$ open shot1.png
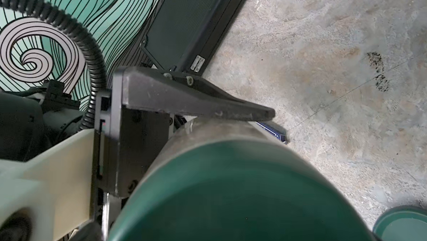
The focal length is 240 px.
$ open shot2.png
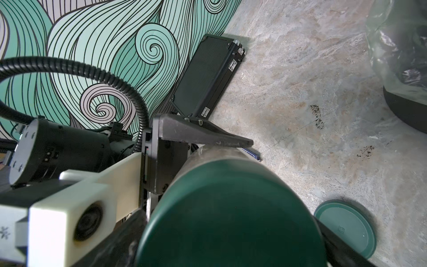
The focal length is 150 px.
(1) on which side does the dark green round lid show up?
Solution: right
